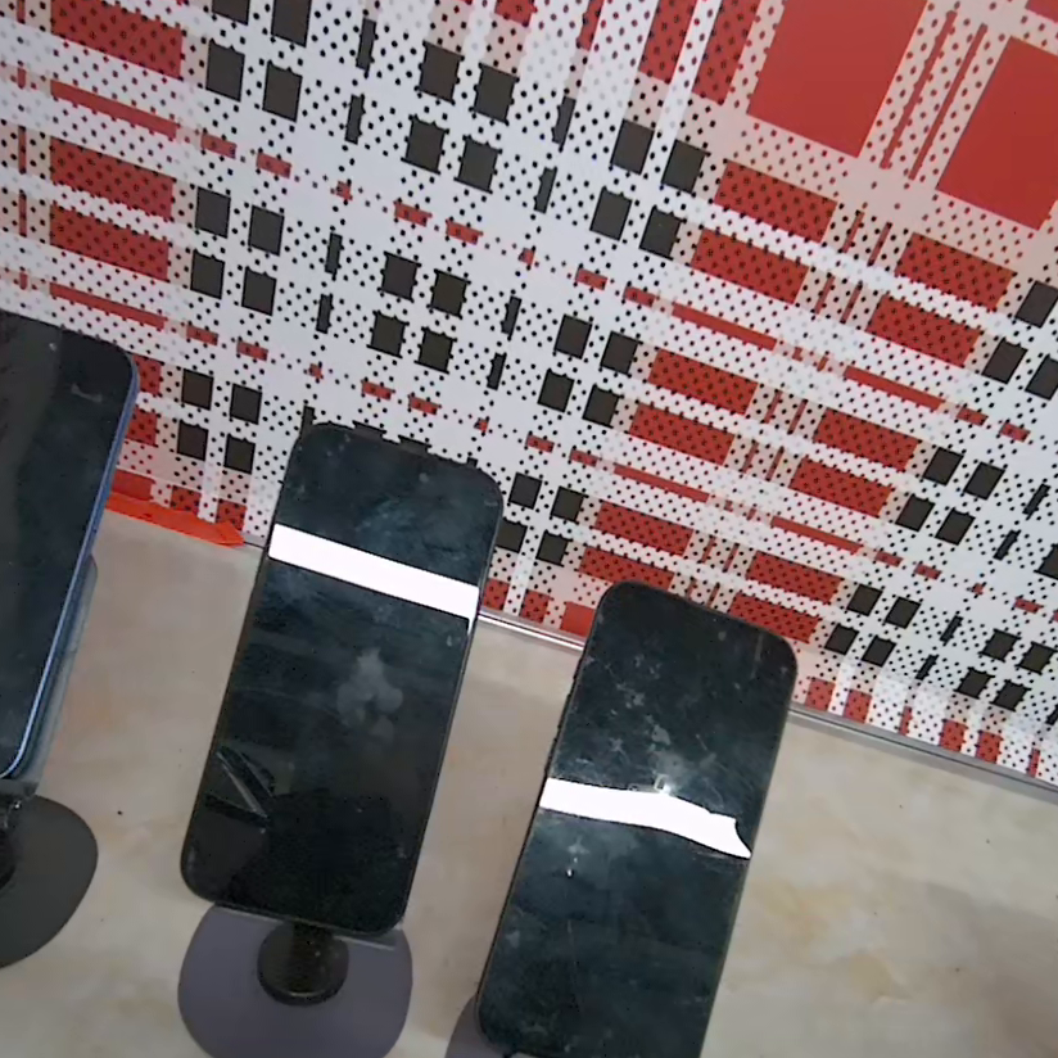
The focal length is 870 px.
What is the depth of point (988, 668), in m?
0.650
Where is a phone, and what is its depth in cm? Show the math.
Pixel: (367, 591)
Opposite edges: (236, 652), (452, 711)
Size in the image = sqrt((452 - 236)^2 + (711 - 652)^2) = 224 px
Actual size: about 7.1 cm
Distance from the camera = focal length * actual size / size in the image = 870 * 7.1 / 224 = 27.6 cm
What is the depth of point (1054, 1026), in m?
0.430
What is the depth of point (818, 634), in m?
0.645
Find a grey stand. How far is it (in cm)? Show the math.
Pixel: (290, 1040)
Opposite edges: (179, 983), (406, 1015)
Size in the image = sqrt((406 - 179)^2 + (1015 - 983)^2) = 229 px
Actual size: about 8.2 cm
Distance from the camera = focal length * actual size / size in the image = 870 * 8.2 / 229 = 31.2 cm
